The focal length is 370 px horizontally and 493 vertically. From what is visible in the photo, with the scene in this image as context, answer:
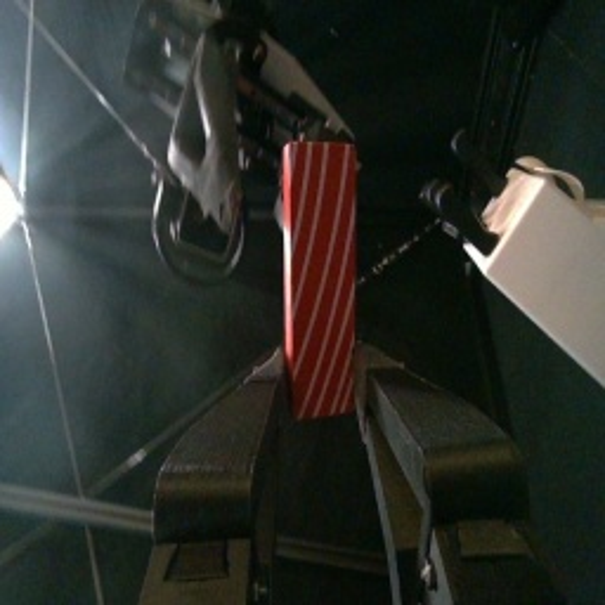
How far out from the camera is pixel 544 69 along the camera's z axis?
0.517 m

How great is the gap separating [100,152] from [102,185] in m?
0.063

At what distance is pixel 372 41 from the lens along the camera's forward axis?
0.792 m

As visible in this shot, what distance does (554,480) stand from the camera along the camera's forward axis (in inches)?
15.84

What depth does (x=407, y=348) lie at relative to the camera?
0.718 metres

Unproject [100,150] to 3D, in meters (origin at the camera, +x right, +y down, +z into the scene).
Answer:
(-0.520, -0.299, 0.941)

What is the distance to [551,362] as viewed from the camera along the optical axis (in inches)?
16.86

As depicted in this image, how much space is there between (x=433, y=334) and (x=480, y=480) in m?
0.703

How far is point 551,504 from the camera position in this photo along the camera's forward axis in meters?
0.402

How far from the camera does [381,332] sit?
2.427ft

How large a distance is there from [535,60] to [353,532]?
57.9 cm

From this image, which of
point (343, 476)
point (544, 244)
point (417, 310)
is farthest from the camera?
point (417, 310)

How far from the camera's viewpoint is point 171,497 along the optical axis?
70mm

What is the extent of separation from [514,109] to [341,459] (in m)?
0.500

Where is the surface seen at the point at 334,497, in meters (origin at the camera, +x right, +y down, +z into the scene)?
(0.047, 0.220, 0.565)

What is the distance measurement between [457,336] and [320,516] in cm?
38.2

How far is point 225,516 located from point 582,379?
416 millimetres

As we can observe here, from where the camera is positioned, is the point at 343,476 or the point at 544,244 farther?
the point at 343,476

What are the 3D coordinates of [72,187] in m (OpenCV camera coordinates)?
(-0.619, -0.236, 0.982)

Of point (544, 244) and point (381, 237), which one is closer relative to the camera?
point (544, 244)

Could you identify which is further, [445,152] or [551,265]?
[445,152]

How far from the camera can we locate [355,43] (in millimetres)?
799

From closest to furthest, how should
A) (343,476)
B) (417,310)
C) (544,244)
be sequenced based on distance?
1. (544,244)
2. (343,476)
3. (417,310)
